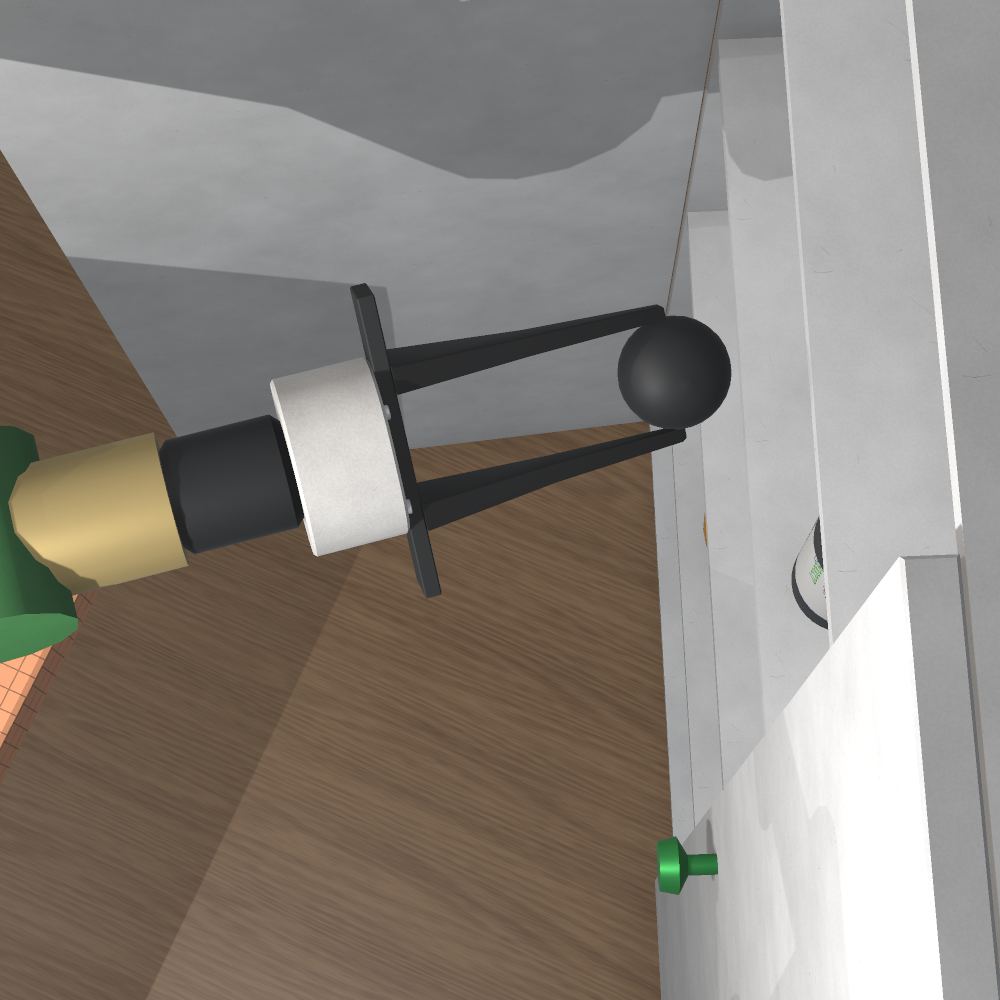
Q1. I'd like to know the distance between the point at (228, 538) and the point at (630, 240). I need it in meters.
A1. Roughly 0.6 metres

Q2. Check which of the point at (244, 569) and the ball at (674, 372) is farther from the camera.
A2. The point at (244, 569)

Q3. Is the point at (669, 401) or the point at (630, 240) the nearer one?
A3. The point at (669, 401)

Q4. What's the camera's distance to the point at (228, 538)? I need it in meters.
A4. Roughly 0.7 metres

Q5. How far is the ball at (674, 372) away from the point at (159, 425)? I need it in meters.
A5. Roughly 1.0 metres

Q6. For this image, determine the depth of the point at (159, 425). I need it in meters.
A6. Roughly 1.6 metres

